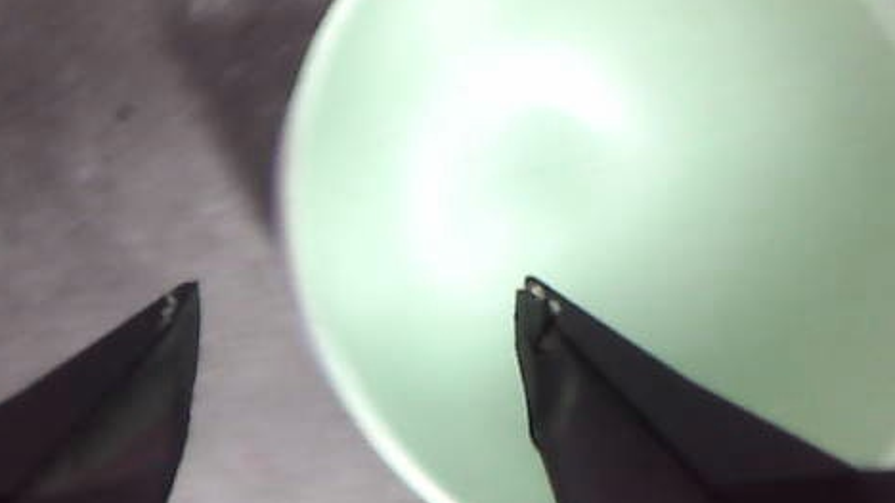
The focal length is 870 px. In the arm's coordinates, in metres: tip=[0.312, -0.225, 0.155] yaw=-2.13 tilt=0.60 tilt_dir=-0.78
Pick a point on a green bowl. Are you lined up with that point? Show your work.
Green bowl: at (614, 169)
Where the gripper would land if lowered straight down: (296, 320)
Error right in the picture ≈ 0.102 m
Error up in the picture ≈ 0.047 m
Picture right, in the arm's axes = (cos(yaw), sin(yaw)) = (cos(-2.13), sin(-2.13)) = (-0.531, -0.848)
Picture up, in the arm's axes = (-sin(yaw), cos(yaw)) = (0.848, -0.531)
Move = error right · picture right + error up · picture up = 0.102 · (-0.531, -0.848) + 0.047 · (0.848, -0.531) = (-0.014, -0.111) m
New position = tip + move = (0.312, -0.225) + (-0.014, -0.111) = (0.298, -0.336) m
Distance to move = √((-0.014)² + (-0.111)²) = 0.112 m
Lined up (within 0.02 m)? 0.112 ≥ 0.02, so no
